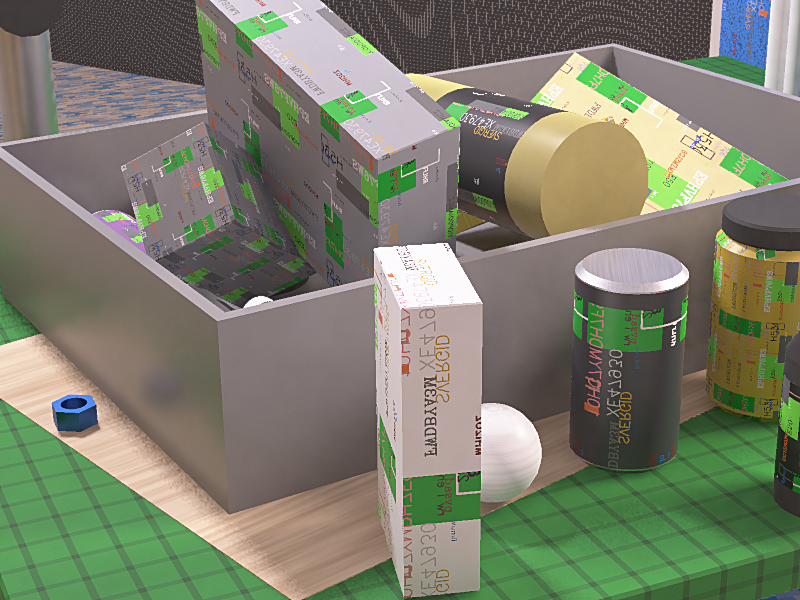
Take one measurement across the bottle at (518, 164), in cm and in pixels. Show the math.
Real size: about 8.5 cm
Endpoints: (503, 226), (533, 103)
Size in the image = sqrt((533 - 503)^2 + (226 - 103)^2) = 127 px
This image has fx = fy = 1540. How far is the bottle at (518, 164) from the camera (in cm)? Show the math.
Distance = focal length * real size / size in the image = 1540 * 8.5 / 127 = 103.1 cm
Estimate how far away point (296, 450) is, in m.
0.888
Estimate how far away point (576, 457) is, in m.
0.937
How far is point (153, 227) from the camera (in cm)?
100.4
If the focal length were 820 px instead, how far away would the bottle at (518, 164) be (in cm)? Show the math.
Distance = focal length * real size / size in the image = 820 * 8.5 / 127 = 54.9 cm
